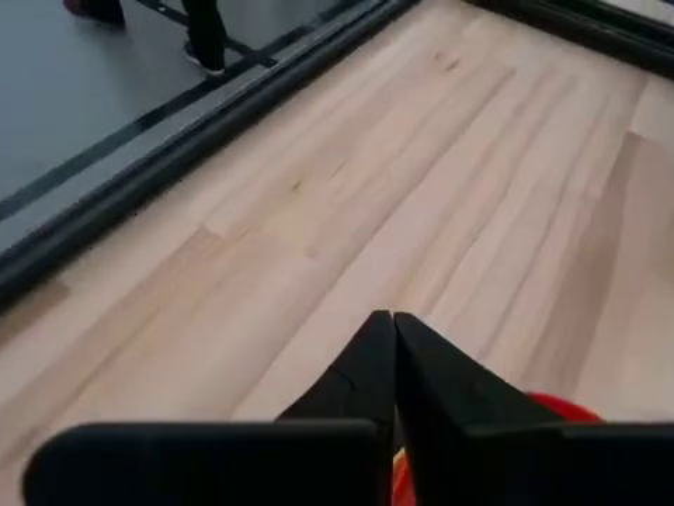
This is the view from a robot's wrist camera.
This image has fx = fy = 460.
[request] Say the depth of the point at column 351, row 276.
[reply] 10.9 inches
[request] Estimate how far from the lens the point at column 98, row 346 is.
[reply] 9.4 inches
[request] How far would I have to move to get from the point at column 450, row 172 to the point at column 501, row 224 in a straight line?
[reply] 2.3 inches
[request] Now determine: the point at column 443, row 130 or the point at column 605, row 219, which is farther from the camera?
[reply] the point at column 443, row 130
[request] Tell me how far into the scene the point at column 501, row 224 sits, measured from the camera.
[reply] 12.4 inches
[request] how far away is the point at column 245, row 343 from the camera in this shot
[reply] 9.7 inches
[request] Let me check the distance from the point at column 605, row 219 to the point at column 443, row 130.
[reply] 5.6 inches
[request] how far is the point at column 98, row 346 from the point at column 245, row 343 in real life
[reply] 2.9 inches
